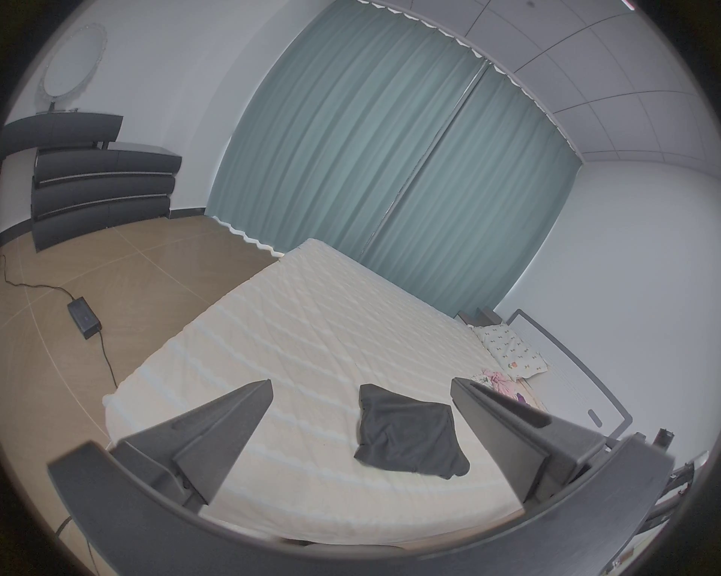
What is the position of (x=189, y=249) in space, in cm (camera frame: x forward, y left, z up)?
(112.0, 123.8, 28.3)

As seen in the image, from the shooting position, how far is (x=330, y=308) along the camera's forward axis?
2.403ft

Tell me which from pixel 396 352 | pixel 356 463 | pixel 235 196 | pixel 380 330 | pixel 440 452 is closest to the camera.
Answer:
pixel 356 463

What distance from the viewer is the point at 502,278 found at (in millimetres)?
1863

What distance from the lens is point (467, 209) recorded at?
1608 millimetres

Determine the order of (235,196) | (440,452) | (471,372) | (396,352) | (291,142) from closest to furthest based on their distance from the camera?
(440,452) < (396,352) < (471,372) < (291,142) < (235,196)

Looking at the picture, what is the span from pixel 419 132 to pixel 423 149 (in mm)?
159

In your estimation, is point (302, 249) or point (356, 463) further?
point (302, 249)

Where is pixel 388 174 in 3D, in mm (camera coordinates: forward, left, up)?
(1528, -250, 988)

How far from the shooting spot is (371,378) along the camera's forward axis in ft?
1.703

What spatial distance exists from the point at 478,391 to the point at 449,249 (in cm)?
193.0

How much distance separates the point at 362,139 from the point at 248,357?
1.782 metres

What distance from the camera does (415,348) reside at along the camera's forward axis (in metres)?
0.821

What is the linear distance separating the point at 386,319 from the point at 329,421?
617 mm

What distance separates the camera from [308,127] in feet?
4.477

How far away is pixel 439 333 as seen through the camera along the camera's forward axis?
3.745 feet

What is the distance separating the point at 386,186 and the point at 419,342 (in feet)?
4.384

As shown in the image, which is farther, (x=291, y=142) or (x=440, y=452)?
(x=291, y=142)

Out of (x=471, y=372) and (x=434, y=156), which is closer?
(x=471, y=372)

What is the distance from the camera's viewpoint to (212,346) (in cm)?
32.5

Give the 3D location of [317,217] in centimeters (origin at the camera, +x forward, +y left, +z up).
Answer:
(168.8, 38.0, 64.2)

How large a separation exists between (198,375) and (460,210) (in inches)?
79.63

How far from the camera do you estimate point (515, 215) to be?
1581 mm
